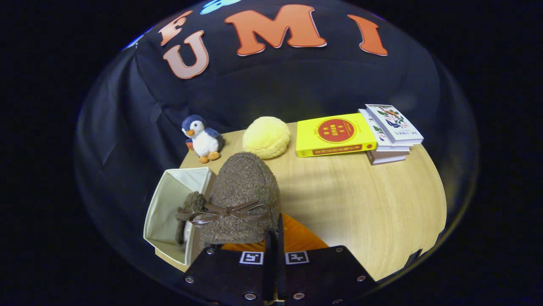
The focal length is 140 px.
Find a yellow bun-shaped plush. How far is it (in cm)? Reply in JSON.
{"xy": [266, 135], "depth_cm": 43.2}
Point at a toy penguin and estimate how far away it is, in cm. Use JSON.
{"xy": [206, 138], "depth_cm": 51.6}
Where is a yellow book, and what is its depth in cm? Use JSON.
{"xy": [334, 134], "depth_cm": 43.6}
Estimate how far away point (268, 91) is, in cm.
55.7
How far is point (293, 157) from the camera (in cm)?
48.0
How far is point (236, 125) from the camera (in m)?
0.776
